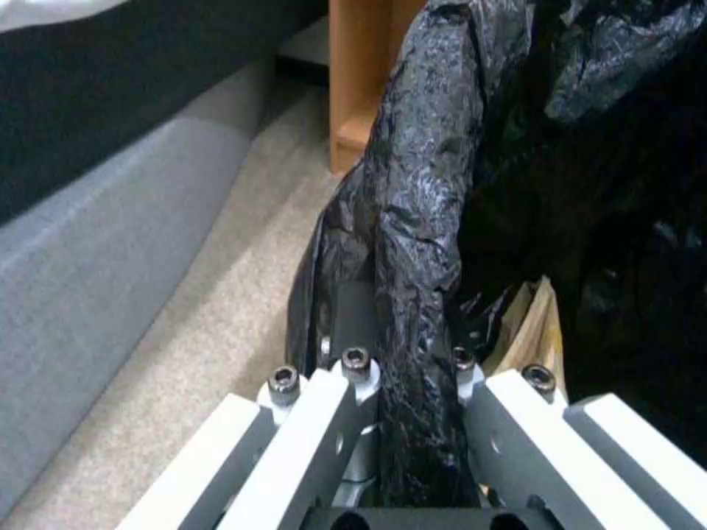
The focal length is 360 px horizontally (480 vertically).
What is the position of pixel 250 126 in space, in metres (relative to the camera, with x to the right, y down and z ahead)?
(-0.233, -0.234, 0.794)

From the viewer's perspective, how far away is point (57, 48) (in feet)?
0.99

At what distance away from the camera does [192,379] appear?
0.45 m

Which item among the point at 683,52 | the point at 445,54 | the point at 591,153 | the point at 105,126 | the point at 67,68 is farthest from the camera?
the point at 105,126

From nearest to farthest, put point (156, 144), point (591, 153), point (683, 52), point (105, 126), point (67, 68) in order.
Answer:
point (683, 52) → point (591, 153) → point (67, 68) → point (105, 126) → point (156, 144)

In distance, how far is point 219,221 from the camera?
0.64 meters

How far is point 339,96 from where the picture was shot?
0.69 meters

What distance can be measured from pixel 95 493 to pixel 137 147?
0.29 metres

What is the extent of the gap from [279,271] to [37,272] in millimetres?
296

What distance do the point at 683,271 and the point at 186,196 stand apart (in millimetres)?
555

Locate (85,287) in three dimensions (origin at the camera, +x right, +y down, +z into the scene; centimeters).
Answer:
(-29.4, 1.6, 38.9)

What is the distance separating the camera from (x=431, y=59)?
116 millimetres

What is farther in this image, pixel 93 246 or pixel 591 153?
pixel 93 246

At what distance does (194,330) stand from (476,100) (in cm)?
47.2

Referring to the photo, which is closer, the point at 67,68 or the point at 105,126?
the point at 67,68

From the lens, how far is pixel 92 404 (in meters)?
0.42

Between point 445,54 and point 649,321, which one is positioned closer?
point 445,54

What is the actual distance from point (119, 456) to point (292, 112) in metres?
0.70

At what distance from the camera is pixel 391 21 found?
33.11 inches

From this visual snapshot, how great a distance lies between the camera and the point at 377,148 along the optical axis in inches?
4.59

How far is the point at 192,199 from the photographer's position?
555 millimetres

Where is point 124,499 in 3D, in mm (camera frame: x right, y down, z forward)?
(-237, 178, 365)

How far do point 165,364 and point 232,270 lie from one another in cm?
14.9
